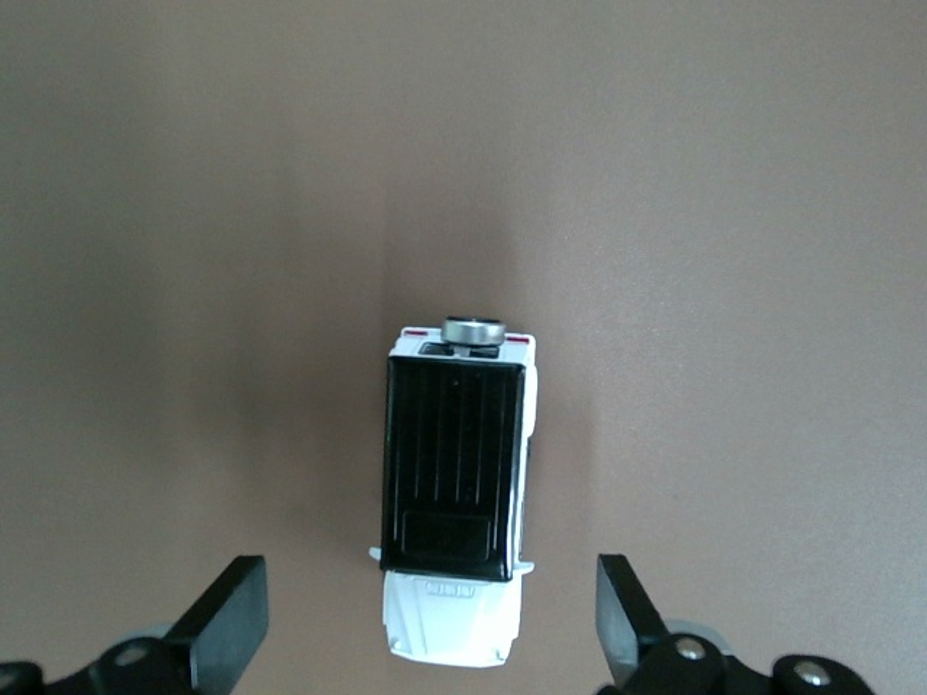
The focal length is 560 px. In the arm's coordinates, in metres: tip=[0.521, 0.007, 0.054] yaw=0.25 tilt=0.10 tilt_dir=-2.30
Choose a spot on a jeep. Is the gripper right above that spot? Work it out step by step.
Jeep: pixel (456, 500)
Spot straight below the gripper: (438, 546)
Gap right in the picture ≈ 0.006 m
Gap up in the picture ≈ 0.015 m
Picture right, in the arm's axes = (cos(yaw), sin(yaw)) = (cos(0.25), sin(0.25)) = (0.969, 0.247)
Picture up, in the arm's axes = (-sin(yaw), cos(yaw)) = (-0.247, 0.969)
Move = gap right × picture right + gap up × picture up = 0.006 × (0.969, 0.247) + 0.015 × (-0.247, 0.969) = (0.002, 0.016) m
Goal = tip + move = (0.521, 0.007) + (0.002, 0.016) = (0.523, 0.023) m
Length of the move = √(0.002² + 0.016²) = 0.016 m
Lined up (within 0.02 m)? 0.016 < 0.02, so yes
